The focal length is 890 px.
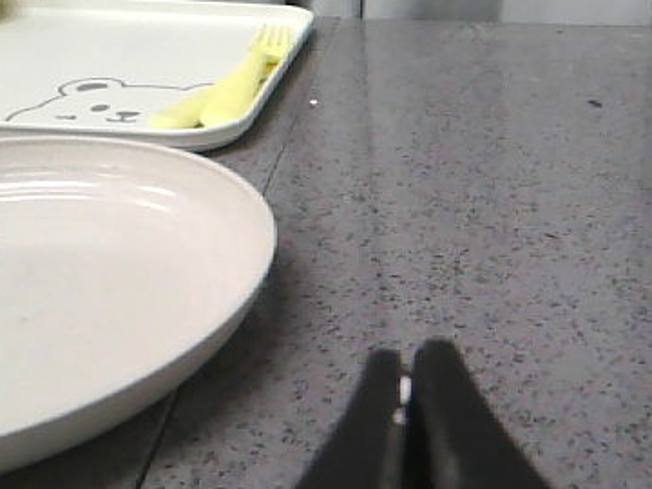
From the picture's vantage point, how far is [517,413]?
0.842 ft

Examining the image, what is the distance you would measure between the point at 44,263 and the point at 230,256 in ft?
0.232

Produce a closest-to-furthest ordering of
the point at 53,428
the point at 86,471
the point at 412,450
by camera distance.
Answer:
the point at 412,450, the point at 53,428, the point at 86,471

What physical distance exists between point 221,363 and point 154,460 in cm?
4.5

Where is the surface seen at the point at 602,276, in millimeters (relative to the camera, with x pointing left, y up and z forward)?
(-101, -12, 323)

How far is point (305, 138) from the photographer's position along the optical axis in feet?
1.482

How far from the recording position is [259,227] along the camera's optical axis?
0.307 m

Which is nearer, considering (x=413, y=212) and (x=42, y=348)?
(x=42, y=348)

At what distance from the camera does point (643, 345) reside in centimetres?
28.4

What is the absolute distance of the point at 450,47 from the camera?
0.601 meters

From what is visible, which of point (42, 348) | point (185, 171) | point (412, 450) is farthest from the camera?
point (185, 171)

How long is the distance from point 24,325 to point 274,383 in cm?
8.8

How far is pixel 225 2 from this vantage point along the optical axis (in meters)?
0.694

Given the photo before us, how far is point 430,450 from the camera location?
8.8 cm

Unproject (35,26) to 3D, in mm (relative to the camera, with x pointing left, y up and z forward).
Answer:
(203, 154, 640)

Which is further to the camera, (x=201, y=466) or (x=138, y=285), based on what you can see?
(x=138, y=285)

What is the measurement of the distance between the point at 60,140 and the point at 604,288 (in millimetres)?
227

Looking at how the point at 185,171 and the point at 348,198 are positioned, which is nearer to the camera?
the point at 185,171

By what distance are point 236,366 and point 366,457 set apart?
0.197 metres

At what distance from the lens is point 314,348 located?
288 mm

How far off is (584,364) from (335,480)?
208mm

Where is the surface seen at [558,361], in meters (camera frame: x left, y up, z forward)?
(-0.073, -0.037, 0.278)

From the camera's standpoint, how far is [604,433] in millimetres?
247
